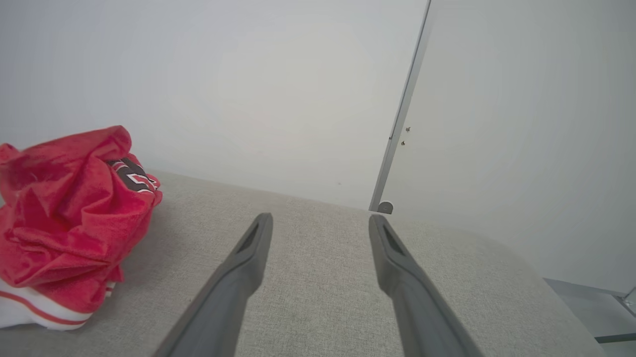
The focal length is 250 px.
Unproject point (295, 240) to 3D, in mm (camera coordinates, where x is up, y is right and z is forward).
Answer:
(-81, -27, 320)

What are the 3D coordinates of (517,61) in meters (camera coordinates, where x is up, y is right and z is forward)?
(0.260, 0.448, 0.528)

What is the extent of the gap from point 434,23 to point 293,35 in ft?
0.98

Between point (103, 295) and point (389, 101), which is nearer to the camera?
point (103, 295)

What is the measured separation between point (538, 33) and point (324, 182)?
583 mm

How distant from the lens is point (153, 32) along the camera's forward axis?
53.1 cm

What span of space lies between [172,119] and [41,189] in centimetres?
49.2

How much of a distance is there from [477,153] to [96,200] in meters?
0.73

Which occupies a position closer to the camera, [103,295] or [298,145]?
[103,295]

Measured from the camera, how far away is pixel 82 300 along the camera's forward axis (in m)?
0.17

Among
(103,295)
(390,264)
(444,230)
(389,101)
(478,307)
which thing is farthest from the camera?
(389,101)

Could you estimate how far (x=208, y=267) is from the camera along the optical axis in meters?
0.26

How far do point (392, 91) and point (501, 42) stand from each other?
0.835 ft

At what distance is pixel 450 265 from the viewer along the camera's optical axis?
13.18 inches

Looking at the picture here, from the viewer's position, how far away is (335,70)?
1.778 feet

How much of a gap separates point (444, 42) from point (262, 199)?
50.6 cm

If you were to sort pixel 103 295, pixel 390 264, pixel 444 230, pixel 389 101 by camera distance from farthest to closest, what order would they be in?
pixel 389 101 > pixel 444 230 > pixel 103 295 > pixel 390 264

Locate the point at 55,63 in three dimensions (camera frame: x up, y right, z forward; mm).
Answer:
(286, -646, 574)

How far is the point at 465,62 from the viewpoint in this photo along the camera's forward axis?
536mm

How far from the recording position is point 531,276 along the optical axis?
355 mm

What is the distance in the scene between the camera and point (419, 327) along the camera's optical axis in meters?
0.06

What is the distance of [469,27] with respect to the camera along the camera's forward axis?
50.7 cm

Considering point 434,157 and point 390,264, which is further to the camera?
point 434,157
